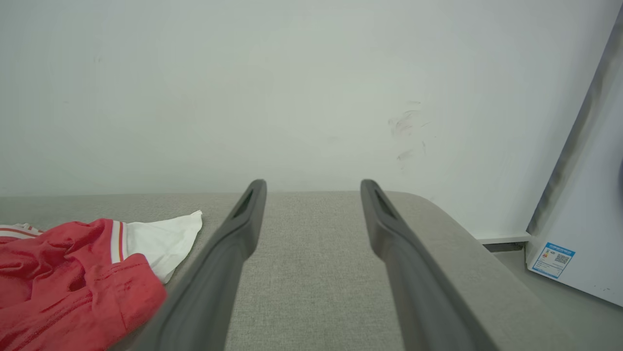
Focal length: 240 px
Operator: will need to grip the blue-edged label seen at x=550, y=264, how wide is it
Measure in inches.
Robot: Around 3.1 inches
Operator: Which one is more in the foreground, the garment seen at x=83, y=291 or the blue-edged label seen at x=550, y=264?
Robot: The garment
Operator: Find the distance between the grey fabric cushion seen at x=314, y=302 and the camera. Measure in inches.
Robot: Around 9.8 inches
